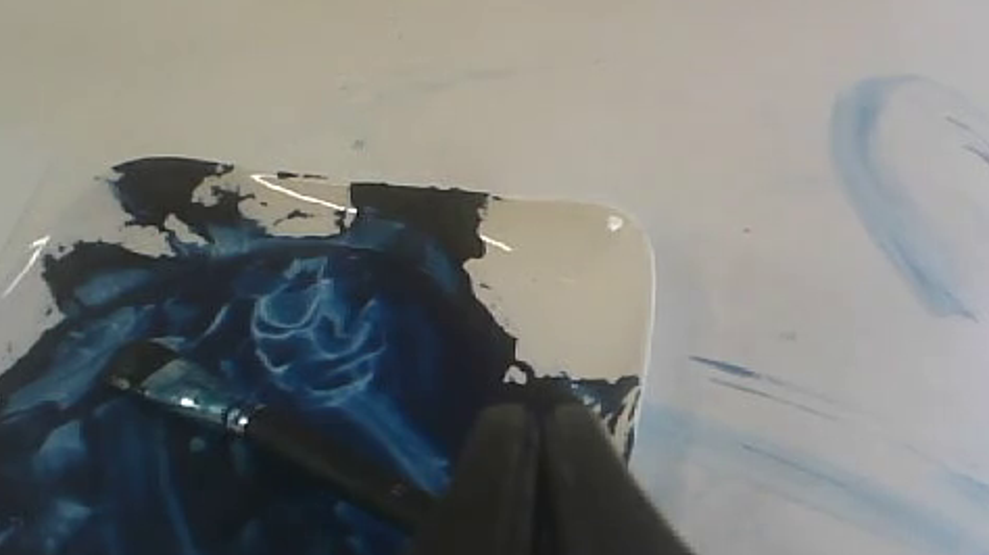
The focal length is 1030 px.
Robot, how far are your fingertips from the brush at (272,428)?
approx. 21.0 centimeters
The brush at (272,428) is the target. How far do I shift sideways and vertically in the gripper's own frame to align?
left 7.5 centimeters, down 9.7 centimeters
